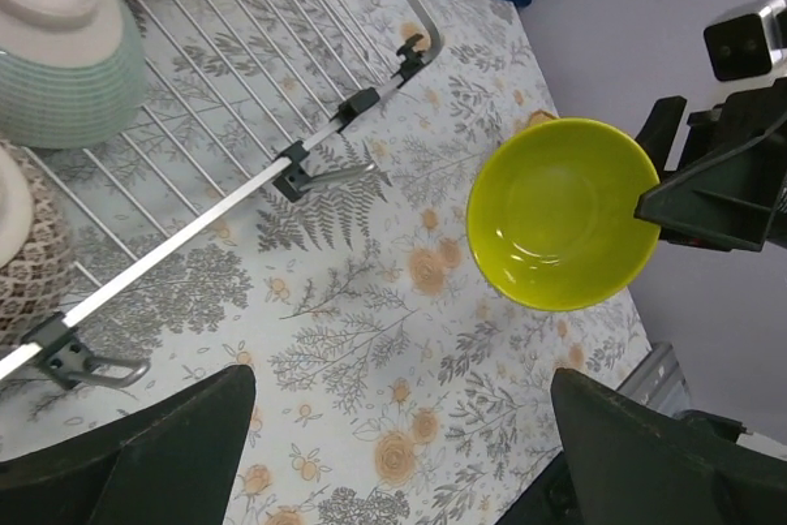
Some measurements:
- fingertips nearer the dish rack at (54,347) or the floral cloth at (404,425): The dish rack
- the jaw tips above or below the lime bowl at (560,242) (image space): Below
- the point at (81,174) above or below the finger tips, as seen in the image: Above
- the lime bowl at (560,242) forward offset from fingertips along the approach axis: 16.6cm
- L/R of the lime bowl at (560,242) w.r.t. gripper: Right
